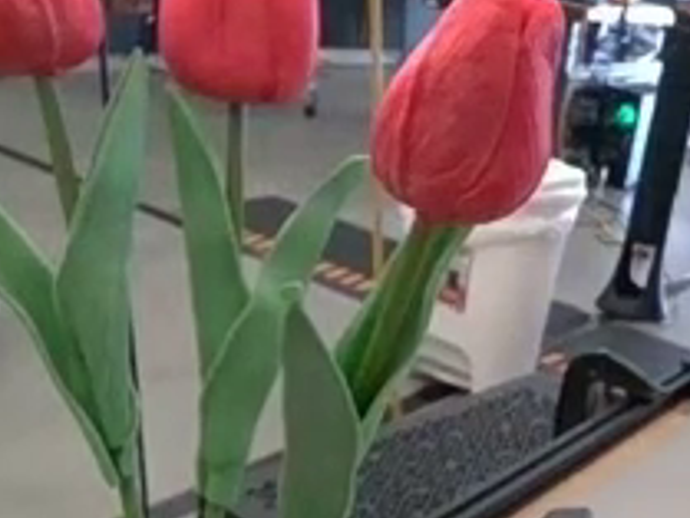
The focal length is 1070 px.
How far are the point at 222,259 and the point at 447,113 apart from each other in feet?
0.373

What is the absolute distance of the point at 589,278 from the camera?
364.4cm

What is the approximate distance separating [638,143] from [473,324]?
219.2 cm

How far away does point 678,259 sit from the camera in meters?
4.013

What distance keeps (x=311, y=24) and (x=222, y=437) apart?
0.116 m

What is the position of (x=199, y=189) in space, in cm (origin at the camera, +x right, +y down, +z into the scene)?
(-3.6, -1.8, 30.5)

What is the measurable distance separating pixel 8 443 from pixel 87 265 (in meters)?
2.283

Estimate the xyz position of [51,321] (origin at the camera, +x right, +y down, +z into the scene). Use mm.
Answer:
(-71, 17, 290)

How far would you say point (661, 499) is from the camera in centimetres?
68.0

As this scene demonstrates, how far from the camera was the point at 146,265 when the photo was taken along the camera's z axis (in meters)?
3.677

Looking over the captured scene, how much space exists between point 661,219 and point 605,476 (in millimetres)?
2889

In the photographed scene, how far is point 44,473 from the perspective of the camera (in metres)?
2.346

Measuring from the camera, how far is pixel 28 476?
2.329 meters

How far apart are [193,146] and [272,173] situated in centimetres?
427.5

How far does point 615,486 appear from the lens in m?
0.691

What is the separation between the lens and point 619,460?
2.388 ft

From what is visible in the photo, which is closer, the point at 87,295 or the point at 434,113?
the point at 434,113

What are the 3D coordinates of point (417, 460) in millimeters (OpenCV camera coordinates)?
(49, 136, 727)

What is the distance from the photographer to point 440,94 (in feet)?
0.688
